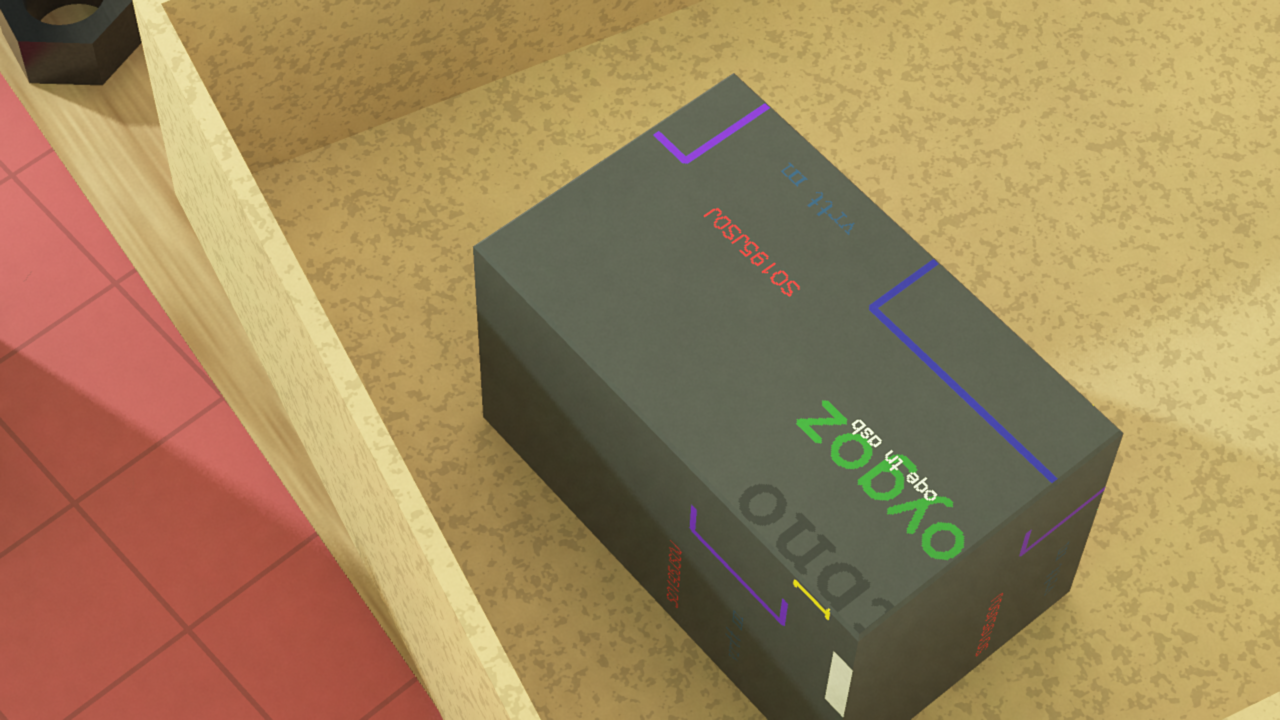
Query: what is distance of the spot at pixel (665, 110) to the camera
Roughly is fine.
Result: 0.66 meters
Query: What is the Euclidean distance between the spot at pixel (163, 145) and the box at pixel (786, 415)? Roughly is fine.
Result: 0.20 meters
Query: please estimate depth for the box at pixel (786, 415)
Roughly is fine.
Result: 0.53 meters
Query: From the camera, how far is the spot at pixel (1096, 534)? Roughly is fine.
Result: 0.60 meters
